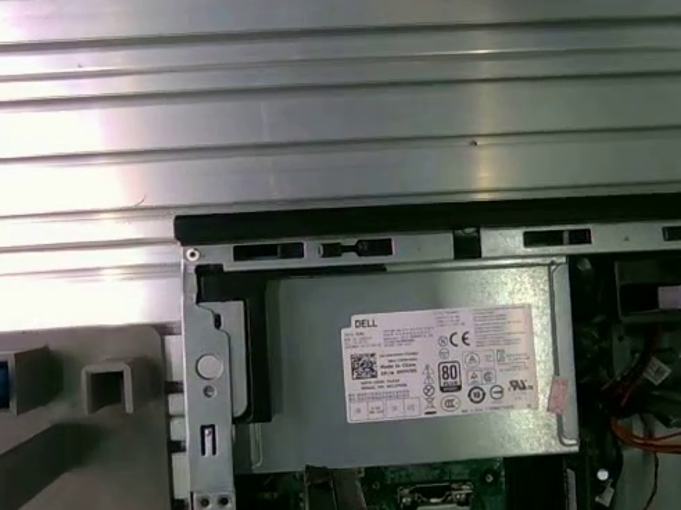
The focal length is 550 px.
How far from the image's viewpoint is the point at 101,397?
324mm

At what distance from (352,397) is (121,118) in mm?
265

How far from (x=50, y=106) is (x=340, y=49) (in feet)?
0.67

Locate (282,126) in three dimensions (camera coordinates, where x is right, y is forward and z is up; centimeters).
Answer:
(-4.1, 38.0, 8.8)

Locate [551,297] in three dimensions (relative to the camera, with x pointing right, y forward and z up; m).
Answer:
(0.084, 0.226, -0.017)

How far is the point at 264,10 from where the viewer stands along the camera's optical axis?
38.4 centimetres

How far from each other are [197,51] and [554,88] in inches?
9.90

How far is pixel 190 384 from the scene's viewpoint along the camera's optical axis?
195 mm

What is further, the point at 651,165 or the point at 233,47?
the point at 651,165

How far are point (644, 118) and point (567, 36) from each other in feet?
0.26

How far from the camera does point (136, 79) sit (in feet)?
1.22

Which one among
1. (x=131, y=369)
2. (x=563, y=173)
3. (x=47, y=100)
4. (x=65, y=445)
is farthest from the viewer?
(x=563, y=173)

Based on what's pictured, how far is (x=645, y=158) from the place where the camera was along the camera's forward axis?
0.41 metres

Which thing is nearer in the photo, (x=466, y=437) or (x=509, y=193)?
(x=466, y=437)

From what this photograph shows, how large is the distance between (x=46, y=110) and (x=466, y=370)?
0.33 metres

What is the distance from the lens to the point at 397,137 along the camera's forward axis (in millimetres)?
388

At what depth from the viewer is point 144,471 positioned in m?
0.35

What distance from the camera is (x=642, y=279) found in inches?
9.17

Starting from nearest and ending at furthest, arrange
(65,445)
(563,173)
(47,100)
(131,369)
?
(131,369)
(65,445)
(47,100)
(563,173)

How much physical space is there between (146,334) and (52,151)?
0.14 meters

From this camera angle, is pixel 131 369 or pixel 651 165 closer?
pixel 131 369

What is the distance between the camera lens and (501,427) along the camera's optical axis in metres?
0.22

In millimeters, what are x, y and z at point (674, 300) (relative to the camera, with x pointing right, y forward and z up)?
(137, 234, -19)
